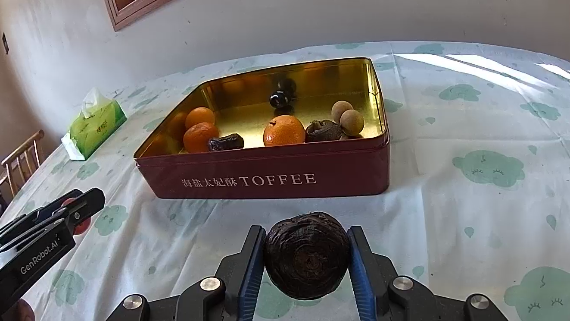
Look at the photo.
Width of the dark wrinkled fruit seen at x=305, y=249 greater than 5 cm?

No.

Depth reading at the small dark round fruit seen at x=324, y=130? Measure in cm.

Approximately 24 cm.

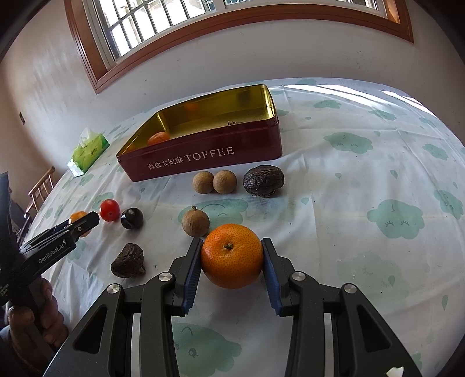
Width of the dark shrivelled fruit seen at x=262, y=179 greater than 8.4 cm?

No.

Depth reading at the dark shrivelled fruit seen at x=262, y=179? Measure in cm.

Approximately 15 cm.

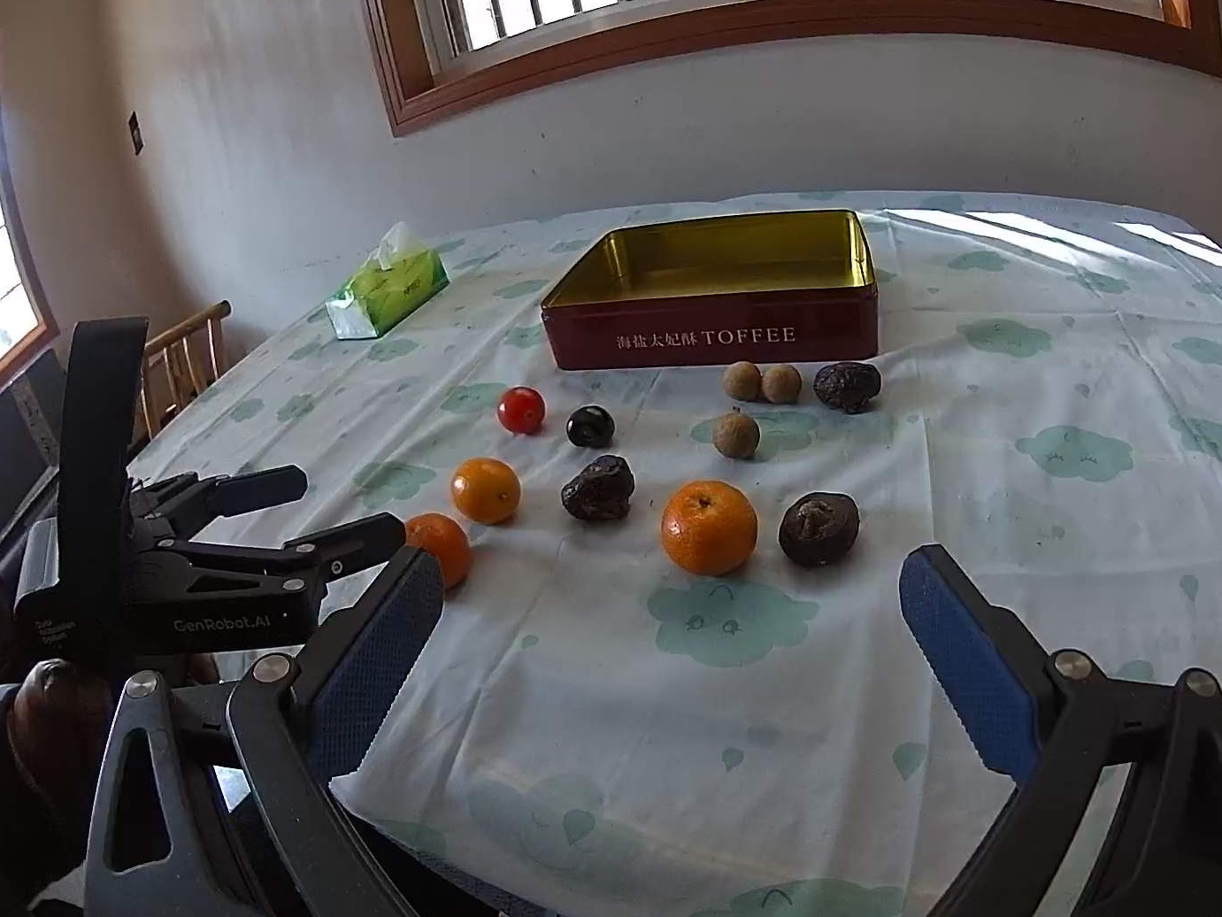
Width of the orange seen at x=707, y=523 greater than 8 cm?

No.

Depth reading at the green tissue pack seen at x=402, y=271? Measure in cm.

Approximately 58 cm.

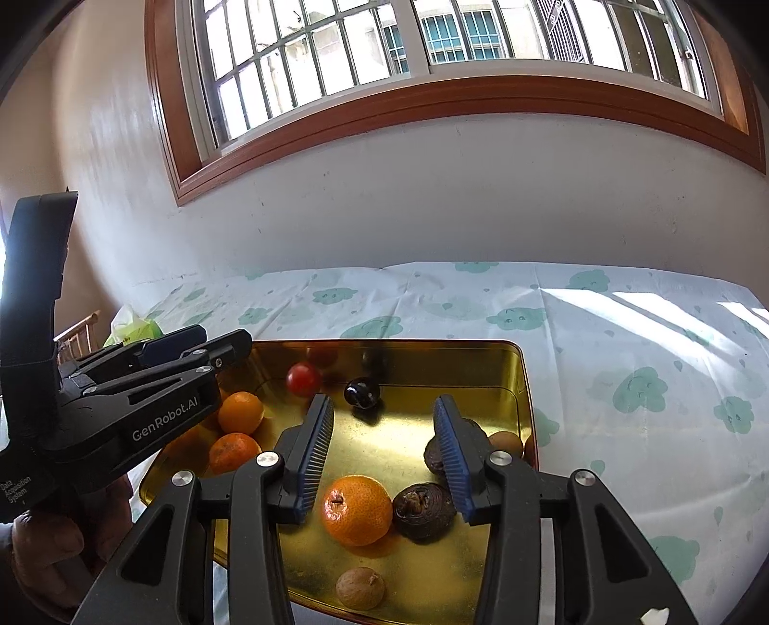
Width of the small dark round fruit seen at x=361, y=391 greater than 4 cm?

No.

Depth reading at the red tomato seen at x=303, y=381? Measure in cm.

Approximately 24 cm.

